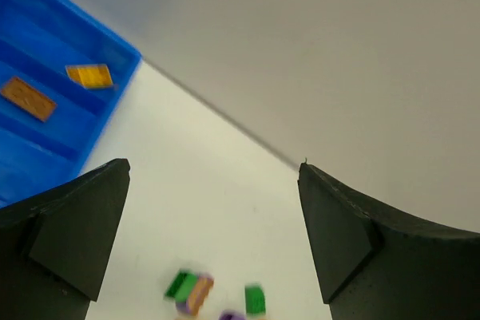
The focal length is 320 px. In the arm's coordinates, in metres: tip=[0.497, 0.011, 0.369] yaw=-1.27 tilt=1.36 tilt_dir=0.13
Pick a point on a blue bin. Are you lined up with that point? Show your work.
Blue bin: at (28, 31)
Where the gripper would land if it went straight down: (50, 230)
Offset right in the picture ≈ -0.090 m
Offset up in the picture ≈ 0.273 m
Picture right, in the arm's axes = (cos(yaw), sin(yaw)) = (cos(-1.27), sin(-1.27)) = (0.296, -0.955)
Picture up, in the arm's axes = (-sin(yaw), cos(yaw)) = (0.955, 0.296)
Move = offset right * picture right + offset up * picture up = -0.090 * (0.296, -0.955) + 0.273 * (0.955, 0.296) = (0.234, 0.167) m
New position = tip + move = (0.497, 0.011) + (0.234, 0.167) = (0.731, 0.178) m
Length of the move = sqrt(0.234^2 + 0.167^2) = 0.287 m
Lined up (within 0.02 m)? 0.287 >= 0.02, so no
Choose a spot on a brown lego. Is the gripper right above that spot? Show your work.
Brown lego: at (17, 91)
Where the gripper would land if it went straight down: (50, 230)
Offset right in the picture ≈ -0.080 m
Offset up in the picture ≈ 0.172 m
Picture right, in the arm's axes = (cos(yaw), sin(yaw)) = (cos(-1.27), sin(-1.27)) = (0.296, -0.955)
Picture up, in the arm's axes = (-sin(yaw), cos(yaw)) = (0.955, 0.296)
Move = offset right * picture right + offset up * picture up = -0.080 * (0.296, -0.955) + 0.172 * (0.955, 0.296) = (0.141, 0.127) m
New position = tip + move = (0.497, 0.011) + (0.141, 0.127) = (0.638, 0.138) m
Length of the move = sqrt(0.141^2 + 0.127^2) = 0.190 m
Lined up (within 0.02 m)? 0.190 >= 0.02, so no
